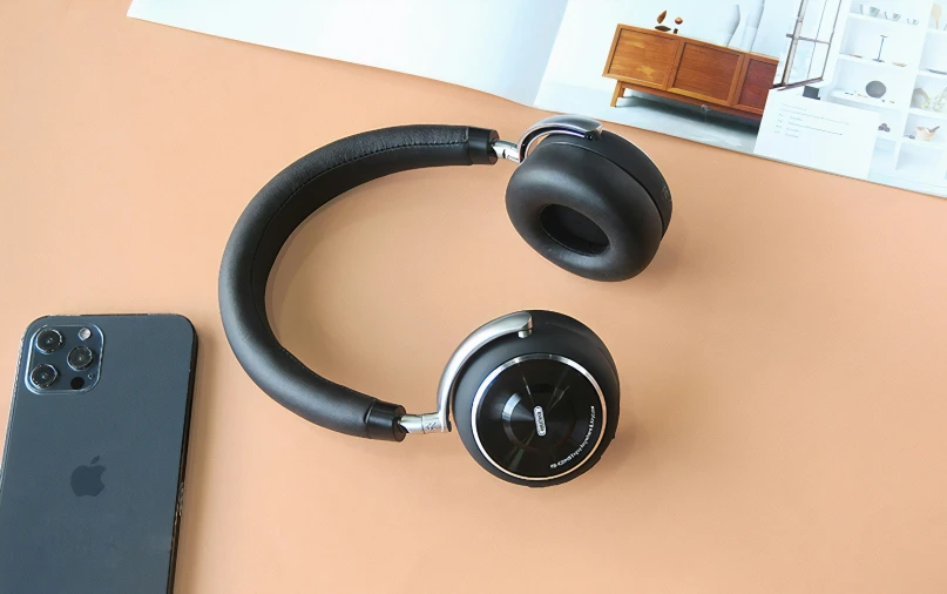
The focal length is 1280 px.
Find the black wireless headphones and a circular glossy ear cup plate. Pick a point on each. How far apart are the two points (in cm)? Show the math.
Black wireless headphones: pixel (505, 359), depth ~ 50.1 cm
Circular glossy ear cup plate: pixel (547, 386), depth ~ 50.4 cm
Difference in the image plane ~ 2.0 cm
Depth difference = 50.4 - 50.1 = 0.3 cm
Distance = sqrt(difference in the image plane**2 + depth difference**2) = sqrt(2.0**2 + 0.3**2) = 2.0 cm
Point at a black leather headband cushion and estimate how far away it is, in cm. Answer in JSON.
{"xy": [279, 227], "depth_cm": 57.7}
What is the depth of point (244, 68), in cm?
65.4
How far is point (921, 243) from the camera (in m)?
0.589
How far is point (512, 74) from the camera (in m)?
0.632
